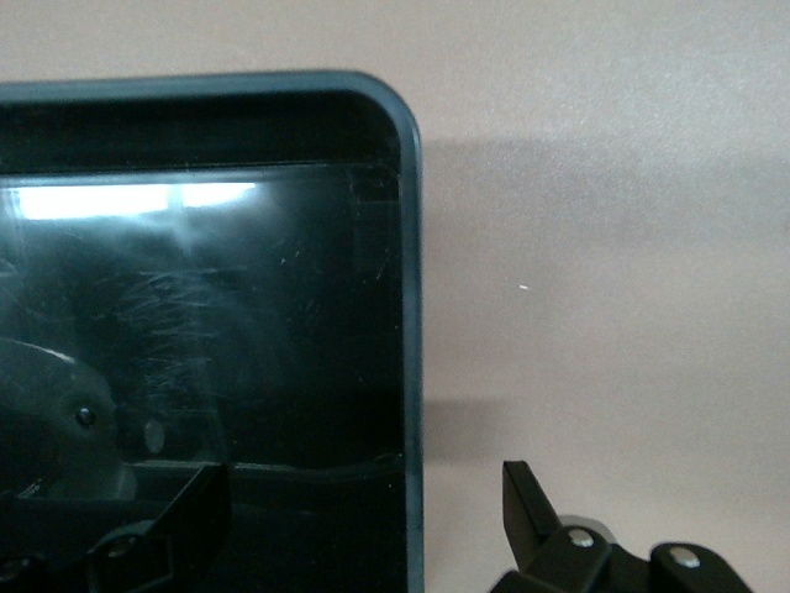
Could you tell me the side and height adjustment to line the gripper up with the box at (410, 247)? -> Right: 2 centimeters, then up: 8 centimeters
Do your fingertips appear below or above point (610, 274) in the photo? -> Below
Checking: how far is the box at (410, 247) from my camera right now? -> 18 centimeters
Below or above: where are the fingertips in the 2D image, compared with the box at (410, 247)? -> Below
